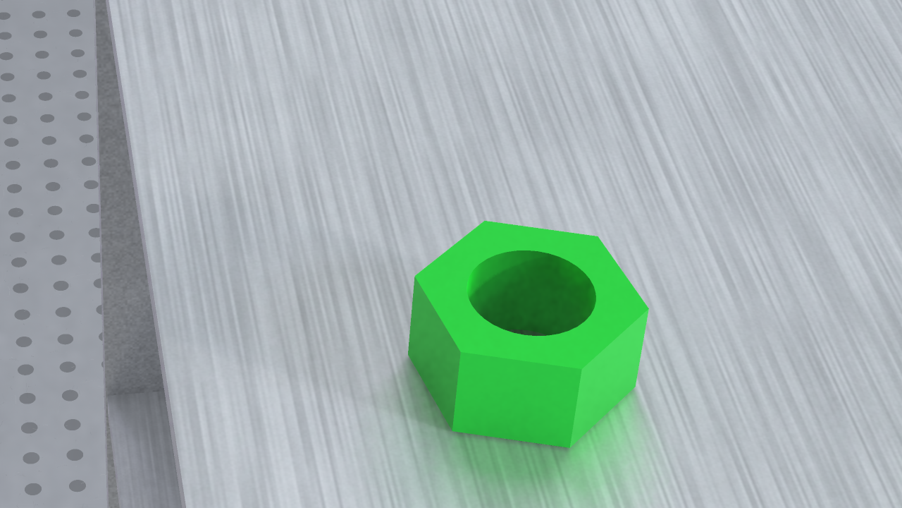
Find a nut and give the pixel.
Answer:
(519,368)

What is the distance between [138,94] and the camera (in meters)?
0.510

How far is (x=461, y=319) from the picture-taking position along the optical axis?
1.412 ft

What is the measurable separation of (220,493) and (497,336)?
0.058 meters

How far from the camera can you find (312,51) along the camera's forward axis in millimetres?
527

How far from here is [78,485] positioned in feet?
7.191

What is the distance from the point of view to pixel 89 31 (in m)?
2.754

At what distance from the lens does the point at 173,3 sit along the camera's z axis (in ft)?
1.763

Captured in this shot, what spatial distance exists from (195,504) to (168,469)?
0.235 metres

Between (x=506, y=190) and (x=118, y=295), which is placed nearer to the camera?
(x=506, y=190)

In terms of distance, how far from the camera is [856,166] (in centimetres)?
51.0

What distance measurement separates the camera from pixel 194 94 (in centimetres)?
51.1

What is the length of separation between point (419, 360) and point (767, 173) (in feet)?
0.337

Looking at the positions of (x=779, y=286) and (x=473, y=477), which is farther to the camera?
(x=779, y=286)

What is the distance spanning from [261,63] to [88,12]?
230.9cm

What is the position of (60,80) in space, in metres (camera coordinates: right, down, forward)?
(-0.448, -0.199, 2.676)

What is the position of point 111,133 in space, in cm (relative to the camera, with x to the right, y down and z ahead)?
(-8.9, -3.1, 61.0)

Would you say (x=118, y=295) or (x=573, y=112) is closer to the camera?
(x=573, y=112)
